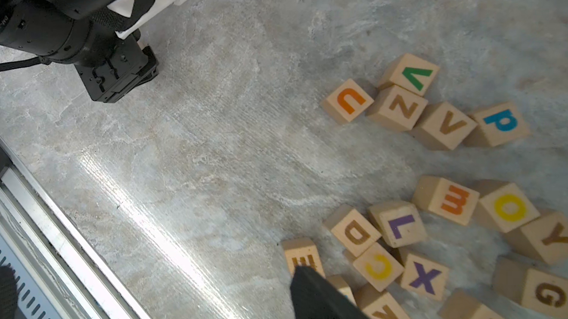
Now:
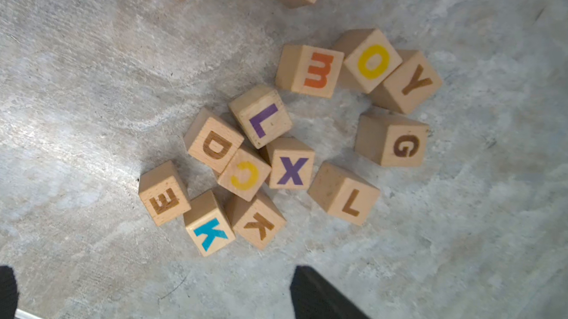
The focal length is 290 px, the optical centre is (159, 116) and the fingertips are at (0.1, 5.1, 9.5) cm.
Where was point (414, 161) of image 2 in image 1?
[562, 313]
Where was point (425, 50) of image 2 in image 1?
out of view
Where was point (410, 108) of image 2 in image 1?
[552, 260]
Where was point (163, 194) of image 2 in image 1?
[304, 258]
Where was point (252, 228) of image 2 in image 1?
[381, 318]
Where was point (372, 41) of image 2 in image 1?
[508, 191]
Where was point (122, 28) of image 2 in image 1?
[291, 131]
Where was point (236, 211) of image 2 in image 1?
[365, 299]
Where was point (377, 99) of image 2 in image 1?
[517, 245]
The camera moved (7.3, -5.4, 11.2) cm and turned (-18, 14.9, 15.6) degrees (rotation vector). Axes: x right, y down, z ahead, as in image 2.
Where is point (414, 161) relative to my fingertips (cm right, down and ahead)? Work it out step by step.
In image 1: (562, 313)
Lens distortion: small, but non-square pixels can throw off triangulation
Depth by eye ≈ 20.9 cm
Right of the camera ≈ 18.5 cm
Down from the camera ≈ 3.0 cm
Offset = (right, down, depth) - fingertips = (18.5, 3.0, 20.9) - (0.1, 5.1, 9.5) = (18.4, -2.1, 11.4) cm
Would closing now pinch that exact spot? no
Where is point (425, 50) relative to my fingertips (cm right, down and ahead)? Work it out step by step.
In image 1: out of view, so can't triangulate
Depth by eye ≈ 22.1 cm
Right of the camera ≈ 20.4 cm
Down from the camera ≈ -4.7 cm
Offset = (right, down, depth) - fingertips = (20.4, -4.7, 22.1) - (0.1, 5.1, 9.5) = (20.3, -9.8, 12.6) cm
Would closing now pinch that exact spot? no
